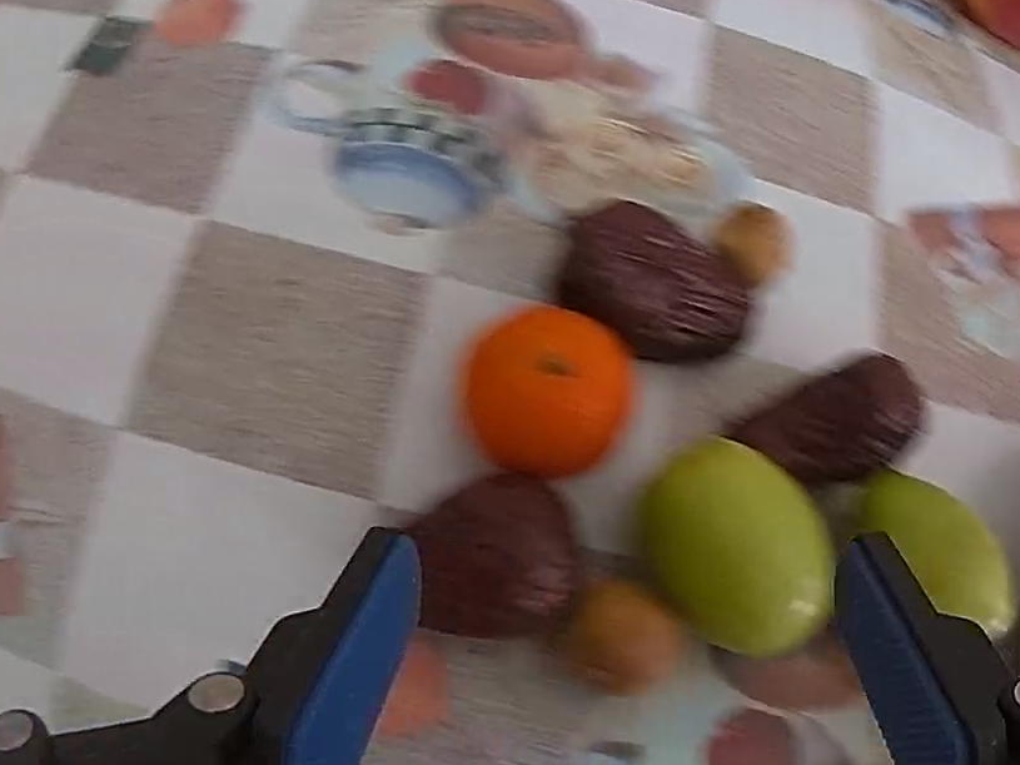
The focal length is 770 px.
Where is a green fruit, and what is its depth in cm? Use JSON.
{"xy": [735, 541], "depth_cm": 15.4}
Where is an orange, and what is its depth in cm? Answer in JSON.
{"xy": [547, 383], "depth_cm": 15.8}
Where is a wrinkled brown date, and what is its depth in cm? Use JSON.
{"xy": [498, 552], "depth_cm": 14.5}
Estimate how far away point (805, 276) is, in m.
0.23
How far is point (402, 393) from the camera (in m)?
0.18
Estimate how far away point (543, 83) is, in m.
0.23
